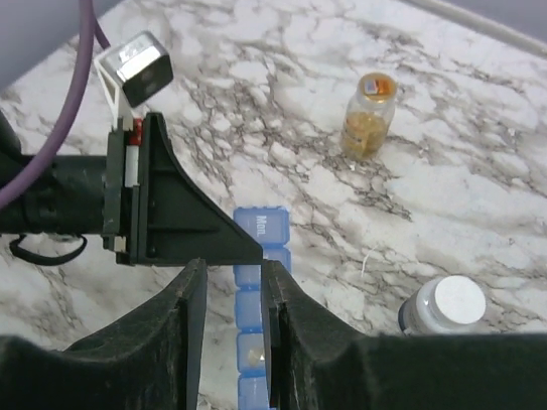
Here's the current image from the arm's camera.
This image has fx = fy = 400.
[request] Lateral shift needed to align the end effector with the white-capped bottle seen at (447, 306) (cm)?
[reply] Right by 15.9 centimetres
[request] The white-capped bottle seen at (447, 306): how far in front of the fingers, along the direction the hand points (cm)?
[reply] 5.8 centimetres
